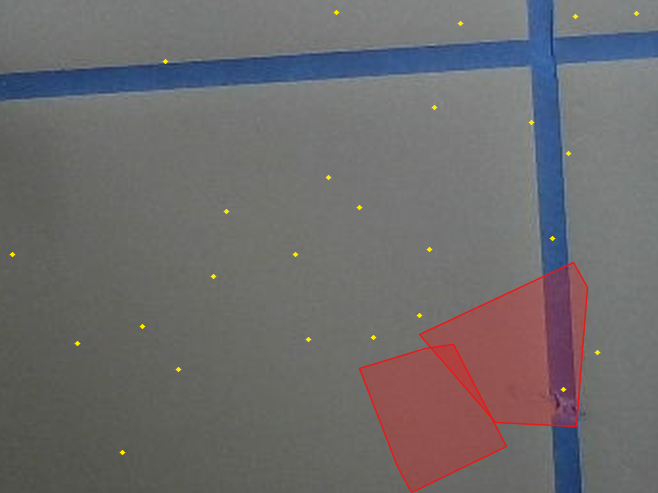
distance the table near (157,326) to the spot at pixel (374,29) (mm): 139
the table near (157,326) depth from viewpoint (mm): 345
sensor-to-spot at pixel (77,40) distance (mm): 341
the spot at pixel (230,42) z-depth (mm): 336
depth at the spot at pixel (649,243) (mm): 328
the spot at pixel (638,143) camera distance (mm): 326
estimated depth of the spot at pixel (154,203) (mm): 343
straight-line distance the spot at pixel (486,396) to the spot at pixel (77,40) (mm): 205
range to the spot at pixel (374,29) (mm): 332
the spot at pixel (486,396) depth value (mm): 337
